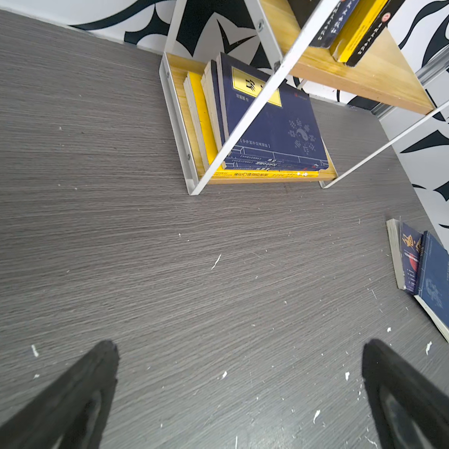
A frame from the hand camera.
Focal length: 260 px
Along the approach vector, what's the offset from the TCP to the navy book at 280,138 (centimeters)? 31.0 centimeters.
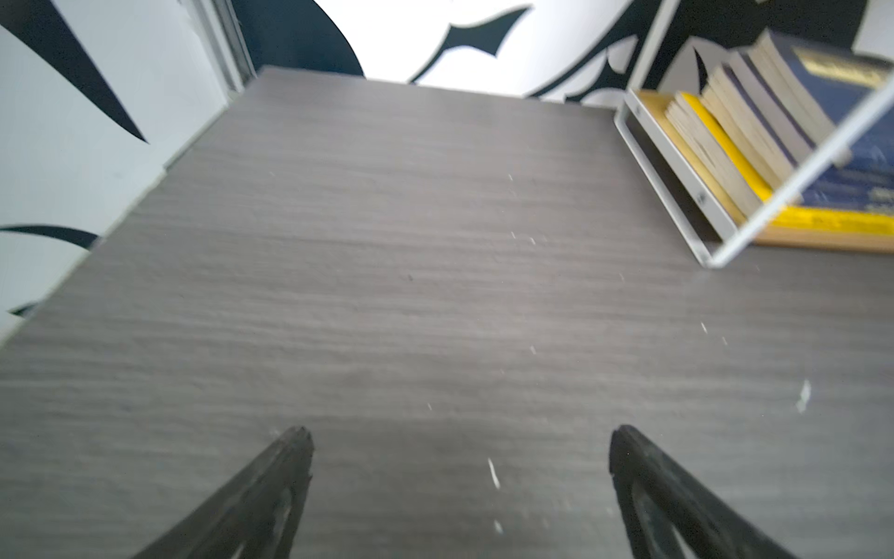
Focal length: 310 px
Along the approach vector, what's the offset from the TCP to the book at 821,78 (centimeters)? 19.1 centimeters.
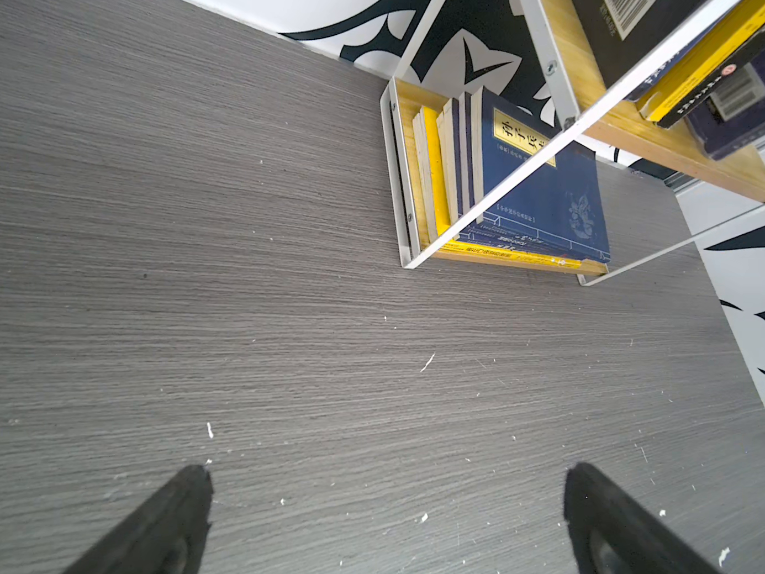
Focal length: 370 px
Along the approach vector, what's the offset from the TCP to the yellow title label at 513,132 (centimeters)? 33.0 centimeters.
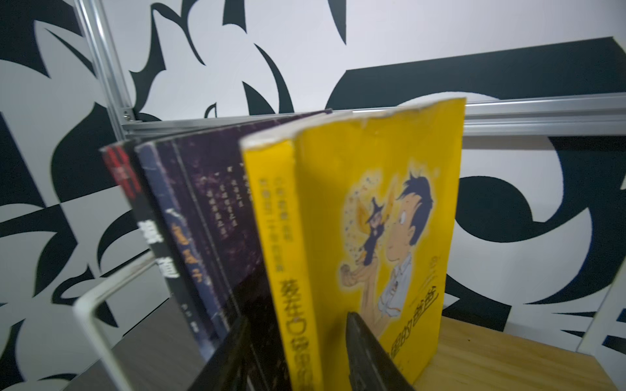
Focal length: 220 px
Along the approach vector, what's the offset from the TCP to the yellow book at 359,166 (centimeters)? 2.3 centimeters.
